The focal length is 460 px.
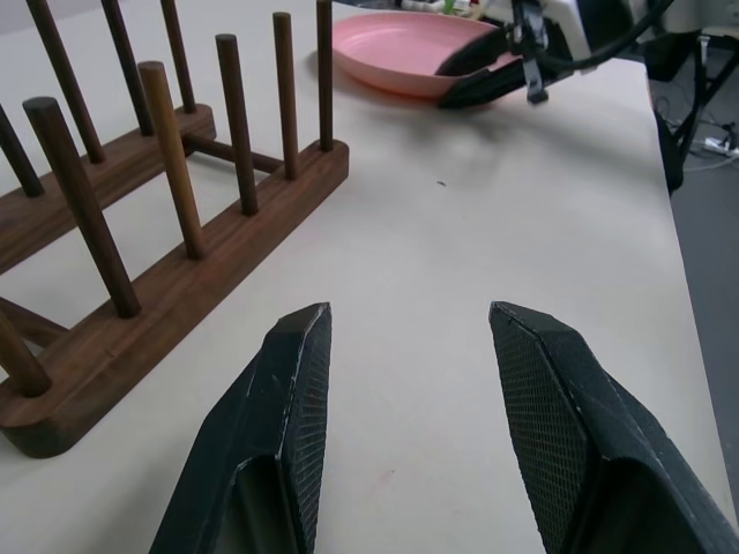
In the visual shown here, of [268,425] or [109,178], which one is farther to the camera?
[109,178]

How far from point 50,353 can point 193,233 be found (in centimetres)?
6.4

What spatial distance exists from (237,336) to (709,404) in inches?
7.43

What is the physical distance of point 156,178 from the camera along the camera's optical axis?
267 mm

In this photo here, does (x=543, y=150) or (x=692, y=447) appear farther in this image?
(x=543, y=150)

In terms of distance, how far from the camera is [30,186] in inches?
8.37

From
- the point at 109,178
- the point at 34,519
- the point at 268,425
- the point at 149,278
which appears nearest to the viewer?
the point at 268,425

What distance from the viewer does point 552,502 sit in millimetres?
72

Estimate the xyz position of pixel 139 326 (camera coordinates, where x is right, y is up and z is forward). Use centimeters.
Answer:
(-8.2, -1.7, 16.1)

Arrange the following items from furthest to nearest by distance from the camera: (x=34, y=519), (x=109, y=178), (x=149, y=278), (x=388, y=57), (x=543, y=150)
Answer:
(x=388, y=57) → (x=543, y=150) → (x=109, y=178) → (x=149, y=278) → (x=34, y=519)

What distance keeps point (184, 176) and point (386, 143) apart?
0.182 m

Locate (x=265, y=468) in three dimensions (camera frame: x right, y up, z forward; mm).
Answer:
(-14, -26, 61)

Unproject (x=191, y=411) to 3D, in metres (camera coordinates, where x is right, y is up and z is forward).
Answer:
(-0.063, -0.047, 0.159)

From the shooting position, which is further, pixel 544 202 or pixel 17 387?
pixel 544 202

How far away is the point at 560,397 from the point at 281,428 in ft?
0.136

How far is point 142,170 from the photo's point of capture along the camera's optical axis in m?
0.258

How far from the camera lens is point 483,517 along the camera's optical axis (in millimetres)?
137

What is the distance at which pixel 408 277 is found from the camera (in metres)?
0.216

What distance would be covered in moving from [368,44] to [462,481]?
41.1 cm

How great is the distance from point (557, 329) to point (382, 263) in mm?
147

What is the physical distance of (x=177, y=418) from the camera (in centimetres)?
15.7

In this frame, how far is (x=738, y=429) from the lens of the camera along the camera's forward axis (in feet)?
0.567

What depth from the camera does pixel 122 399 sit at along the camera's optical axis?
0.160 metres
